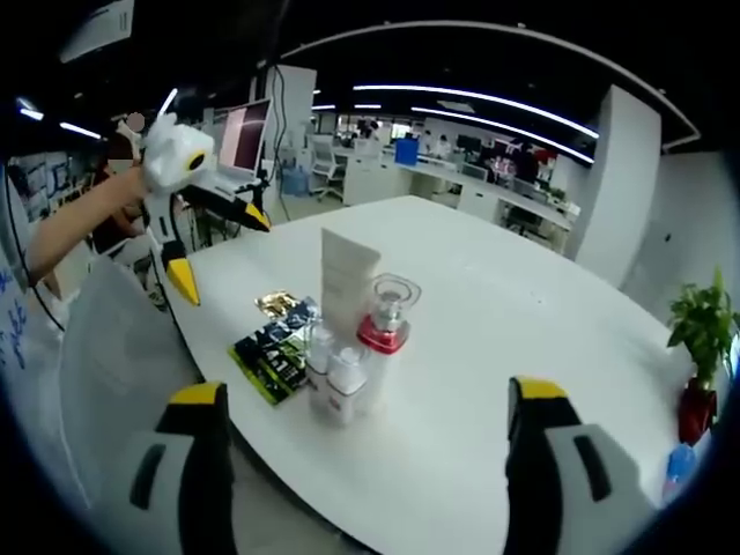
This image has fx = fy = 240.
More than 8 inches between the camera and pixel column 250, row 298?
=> yes
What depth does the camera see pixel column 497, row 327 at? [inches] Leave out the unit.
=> 15.6
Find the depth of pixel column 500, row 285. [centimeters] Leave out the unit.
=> 53.4
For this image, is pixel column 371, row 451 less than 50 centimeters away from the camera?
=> yes
